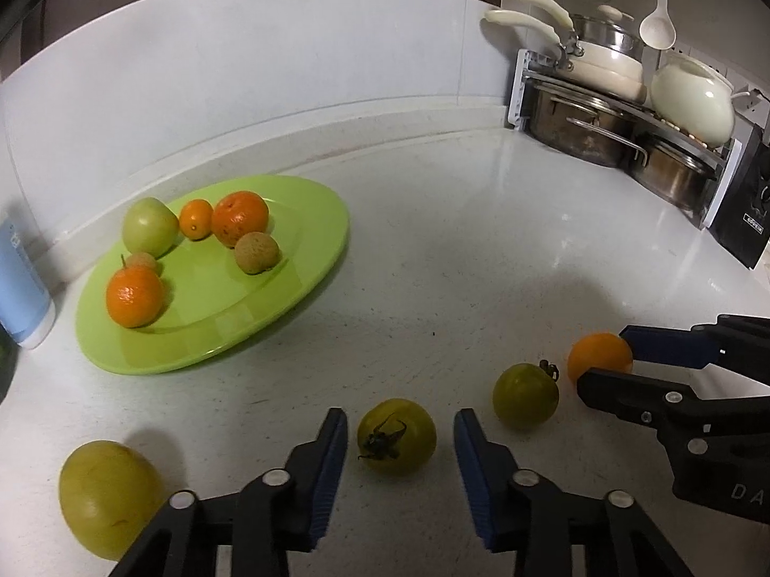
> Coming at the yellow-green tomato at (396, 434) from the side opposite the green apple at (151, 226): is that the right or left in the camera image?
right
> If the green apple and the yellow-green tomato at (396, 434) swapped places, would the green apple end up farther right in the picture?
yes
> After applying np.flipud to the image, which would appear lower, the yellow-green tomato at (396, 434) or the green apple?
the green apple
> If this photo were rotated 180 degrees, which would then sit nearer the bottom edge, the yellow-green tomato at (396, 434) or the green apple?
the green apple
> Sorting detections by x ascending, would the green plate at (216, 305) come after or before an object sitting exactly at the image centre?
before
